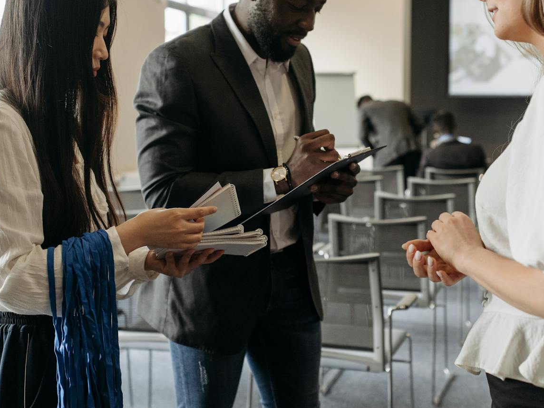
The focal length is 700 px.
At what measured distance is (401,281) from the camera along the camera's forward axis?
3.48 metres

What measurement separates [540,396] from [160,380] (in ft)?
9.64

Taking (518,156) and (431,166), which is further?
(431,166)

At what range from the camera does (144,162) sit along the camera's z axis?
1691 mm

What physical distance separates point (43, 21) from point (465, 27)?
10939 millimetres

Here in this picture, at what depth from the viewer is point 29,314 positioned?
1.32 meters

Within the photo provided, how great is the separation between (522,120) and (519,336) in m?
0.32

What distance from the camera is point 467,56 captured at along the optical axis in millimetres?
11418

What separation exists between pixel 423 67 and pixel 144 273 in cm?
1142

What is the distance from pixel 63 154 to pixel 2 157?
0.15 meters

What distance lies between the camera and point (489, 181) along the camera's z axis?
104cm

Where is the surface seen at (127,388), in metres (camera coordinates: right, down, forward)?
(-0.71, 0.92, 3.57)

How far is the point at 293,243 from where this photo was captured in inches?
71.4

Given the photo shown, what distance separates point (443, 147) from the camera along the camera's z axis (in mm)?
6330

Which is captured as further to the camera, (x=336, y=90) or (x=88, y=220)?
(x=336, y=90)

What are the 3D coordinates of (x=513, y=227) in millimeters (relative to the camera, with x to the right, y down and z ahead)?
(338, 33, 969)

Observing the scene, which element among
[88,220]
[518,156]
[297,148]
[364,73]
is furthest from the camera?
[364,73]

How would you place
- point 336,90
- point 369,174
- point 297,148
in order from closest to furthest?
point 297,148 < point 369,174 < point 336,90

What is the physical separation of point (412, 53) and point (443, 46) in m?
0.55

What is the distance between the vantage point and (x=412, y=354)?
13.1 feet

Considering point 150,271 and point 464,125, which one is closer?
point 150,271

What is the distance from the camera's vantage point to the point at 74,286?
127 centimetres

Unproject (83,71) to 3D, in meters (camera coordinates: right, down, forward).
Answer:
(-0.37, -0.26, 1.37)
